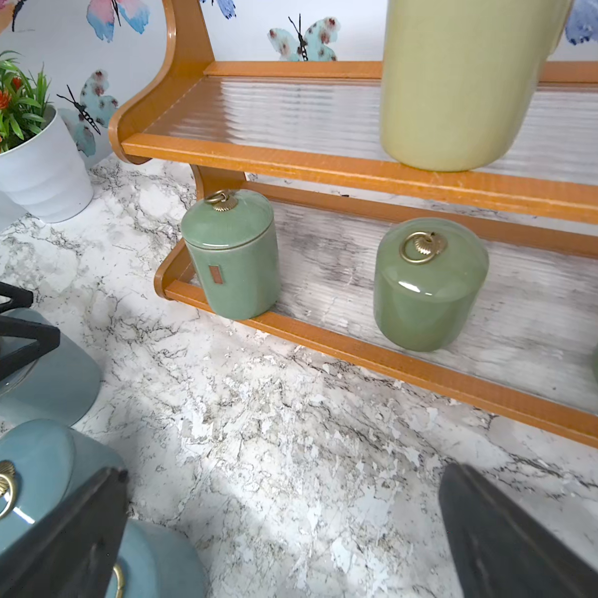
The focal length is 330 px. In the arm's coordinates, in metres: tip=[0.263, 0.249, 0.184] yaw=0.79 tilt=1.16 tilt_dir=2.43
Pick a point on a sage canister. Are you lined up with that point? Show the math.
Sage canister: pixel (430, 254)
Spot straight below the gripper: (317, 548)
Error right in the picture ≈ 0.093 m
Error up in the picture ≈ 0.142 m
Picture right, in the arm's axes = (cos(yaw), sin(yaw)) = (cos(0.79), sin(0.79)) = (0.704, 0.710)
Picture up, in the arm's axes = (-sin(yaw), cos(yaw)) = (-0.710, 0.704)
Move = error right × picture right + error up × picture up = 0.093 × (0.704, 0.710) + 0.142 × (-0.710, 0.704) = (-0.035, 0.166) m
Goal = tip + move = (0.263, 0.249) + (-0.035, 0.166) = (0.228, 0.415) m
Length of the move = √((-0.035)² + 0.166²) = 0.170 m
Lined up (within 0.02 m)? 0.170 ≥ 0.02, so no
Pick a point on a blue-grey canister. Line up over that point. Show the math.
Blue-grey canister: pixel (52, 389)
Spot straight below the gripper: (317, 548)
Error right in the picture ≈ -0.202 m
Error up in the picture ≈ 0.094 m
Picture right, in the arm's axes = (cos(yaw), sin(yaw)) = (cos(0.79), sin(0.79)) = (0.704, 0.710)
Picture up, in the arm's axes = (-sin(yaw), cos(yaw)) = (-0.710, 0.704)
Move = error right × picture right + error up × picture up = -0.202 × (0.704, 0.710) + 0.094 × (-0.710, 0.704) = (-0.209, -0.077) m
Goal = tip + move = (0.263, 0.249) + (-0.209, -0.077) = (0.054, 0.172) m
Length of the move = √((-0.209)² + (-0.077)²) = 0.223 m
Already lined up (within 0.02 m)? 0.223 ≥ 0.02, so no
